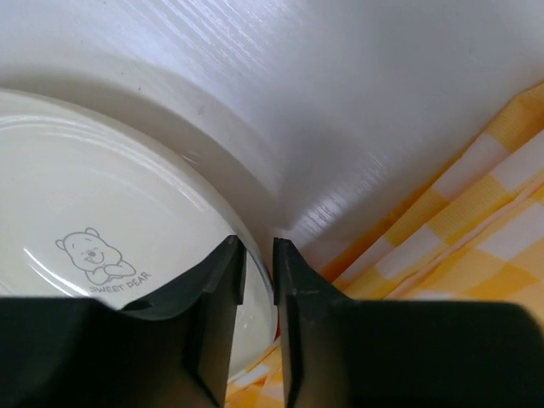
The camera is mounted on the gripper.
the checked cloth at (503,255) depth from viewpoint: 13 centimetres
the plate at (99,213) depth from viewpoint: 16 centimetres
the spot at pixel (149,329) depth from viewpoint: 4 centimetres
